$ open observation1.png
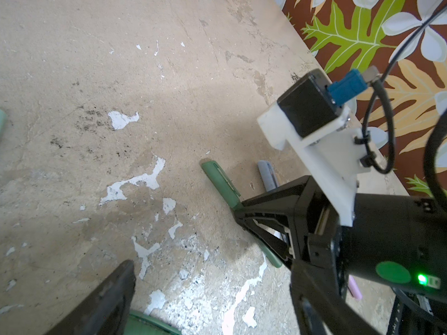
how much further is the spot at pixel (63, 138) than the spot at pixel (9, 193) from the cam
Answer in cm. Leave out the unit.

3.0

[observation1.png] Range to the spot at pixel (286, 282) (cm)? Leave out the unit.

21.9

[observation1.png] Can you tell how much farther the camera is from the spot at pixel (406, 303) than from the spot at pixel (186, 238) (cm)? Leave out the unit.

12.1

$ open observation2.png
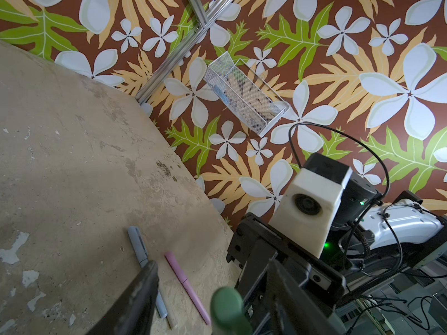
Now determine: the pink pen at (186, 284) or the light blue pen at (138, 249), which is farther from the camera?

pink pen

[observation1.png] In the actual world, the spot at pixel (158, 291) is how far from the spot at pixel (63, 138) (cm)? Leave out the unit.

15.0

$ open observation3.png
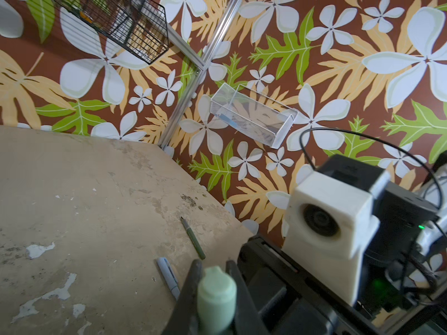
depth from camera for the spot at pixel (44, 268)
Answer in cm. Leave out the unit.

23.4

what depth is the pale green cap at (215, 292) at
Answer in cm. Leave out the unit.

6.2

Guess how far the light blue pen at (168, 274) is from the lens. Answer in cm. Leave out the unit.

32.7

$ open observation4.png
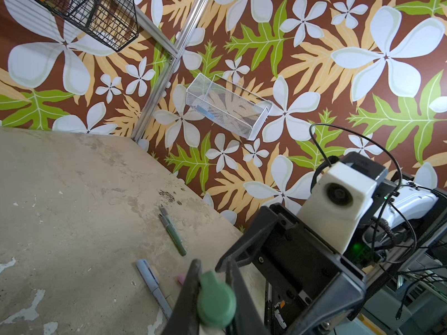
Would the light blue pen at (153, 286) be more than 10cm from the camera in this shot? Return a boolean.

true

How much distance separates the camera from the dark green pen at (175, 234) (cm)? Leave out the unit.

44.7

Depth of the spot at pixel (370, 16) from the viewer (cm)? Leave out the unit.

60.0

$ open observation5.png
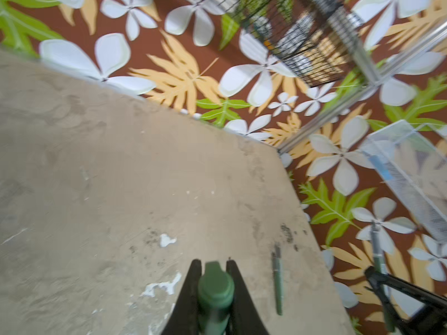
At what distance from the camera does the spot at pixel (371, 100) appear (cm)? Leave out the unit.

67.0

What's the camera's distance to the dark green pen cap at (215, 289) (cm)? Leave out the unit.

6.4

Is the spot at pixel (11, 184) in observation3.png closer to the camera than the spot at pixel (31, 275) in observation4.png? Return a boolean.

false

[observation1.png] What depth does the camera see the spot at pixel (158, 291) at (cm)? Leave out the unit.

15.4

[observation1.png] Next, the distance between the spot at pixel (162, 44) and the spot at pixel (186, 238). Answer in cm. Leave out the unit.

24.8

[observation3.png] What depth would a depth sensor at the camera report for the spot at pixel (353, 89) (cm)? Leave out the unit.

62.2

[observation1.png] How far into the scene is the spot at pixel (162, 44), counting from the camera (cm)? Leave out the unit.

26.1

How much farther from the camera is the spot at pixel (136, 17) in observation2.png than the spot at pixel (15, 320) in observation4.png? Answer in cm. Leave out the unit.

34.0

